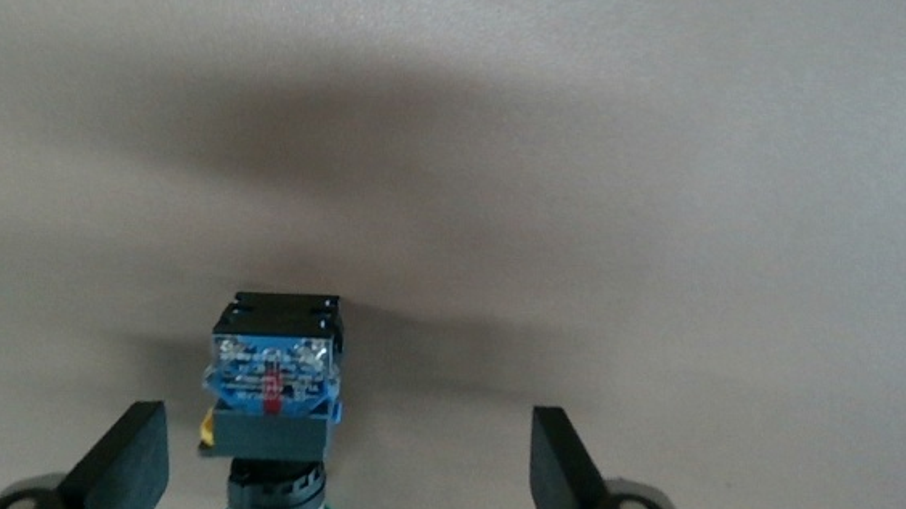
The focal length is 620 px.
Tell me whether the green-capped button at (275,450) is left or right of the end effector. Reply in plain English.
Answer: From the hand's current position, the green-capped button at (275,450) is to the left.
